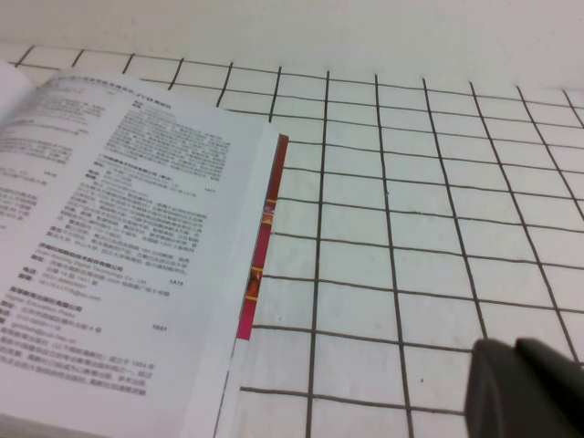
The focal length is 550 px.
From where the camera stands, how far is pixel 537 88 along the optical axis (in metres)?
0.55

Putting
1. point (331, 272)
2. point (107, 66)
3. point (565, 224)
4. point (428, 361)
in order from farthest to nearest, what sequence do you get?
point (107, 66) → point (565, 224) → point (331, 272) → point (428, 361)

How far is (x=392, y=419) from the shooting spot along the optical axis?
0.870ft

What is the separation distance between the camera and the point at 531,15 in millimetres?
505

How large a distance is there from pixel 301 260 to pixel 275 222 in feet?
0.12

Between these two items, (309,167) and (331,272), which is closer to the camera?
(331,272)

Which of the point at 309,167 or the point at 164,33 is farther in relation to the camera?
the point at 164,33

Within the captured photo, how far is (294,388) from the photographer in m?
0.27

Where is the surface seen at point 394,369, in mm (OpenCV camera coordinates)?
(54, 71, 287)

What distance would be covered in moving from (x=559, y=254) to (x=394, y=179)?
0.12 meters

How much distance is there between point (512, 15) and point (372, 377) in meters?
0.38

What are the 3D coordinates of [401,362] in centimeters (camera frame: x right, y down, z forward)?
(5.8, 6.9, 29.0)

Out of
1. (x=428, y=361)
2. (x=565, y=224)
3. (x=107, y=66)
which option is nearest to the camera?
(x=428, y=361)

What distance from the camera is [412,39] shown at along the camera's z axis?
0.52 meters

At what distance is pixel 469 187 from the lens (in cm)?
41.8

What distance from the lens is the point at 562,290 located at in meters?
0.34

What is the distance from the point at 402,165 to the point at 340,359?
0.20m

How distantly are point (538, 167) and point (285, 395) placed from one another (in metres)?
0.30

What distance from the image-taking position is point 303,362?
0.931ft

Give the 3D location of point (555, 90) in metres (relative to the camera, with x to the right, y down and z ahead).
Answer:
(0.263, -0.140, 0.555)

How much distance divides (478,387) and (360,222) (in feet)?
0.88

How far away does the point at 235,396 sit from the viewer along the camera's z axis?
0.26 m
